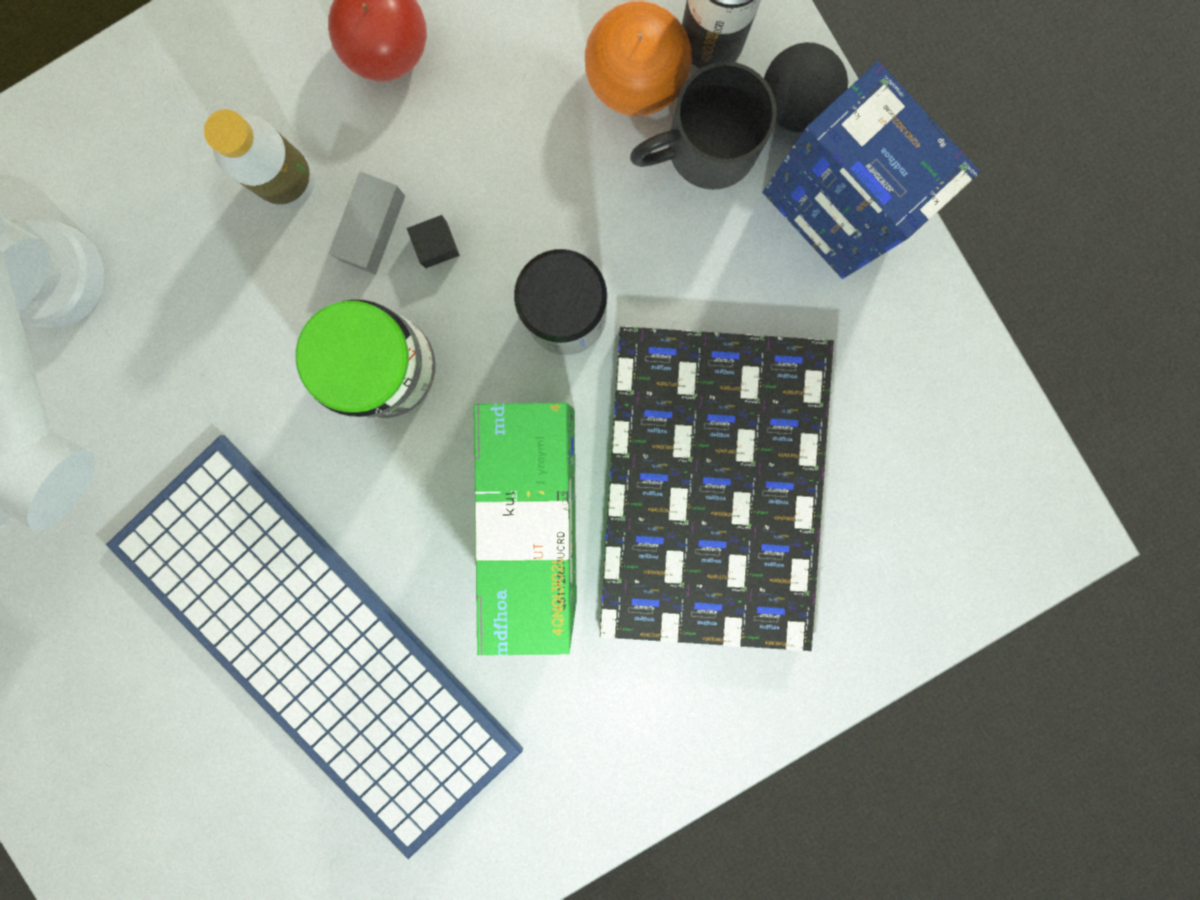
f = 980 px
What's the z-distance of the block at pixel (433, 241) from the camera? Answer in centimeters. Digits only. -> 77.6
please estimate depth for the box at pixel (867, 173)
Answer in centimeters. Digits only. -> 62.9
Depth estimate for the keyboard at pixel (315, 646), please. Answer in centimeters. Digits only. -> 79.6
Of the two, the spot at (1051, 885) and the spot at (233, 545), which is closest to the camera? -> spot at (233, 545)
Calculate the distance from the keyboard at pixel (315, 646) to the block at pixel (433, 241). Answer in centimeters. Digits only. -> 34.2
Is the bottle at pixel (259, 158) less than 170 cm away from where the picture was taken? (Y/N) -> Y.
Camera distance of the spot at (648, 167)? Answer in centimeters. Digits only. -> 80.2
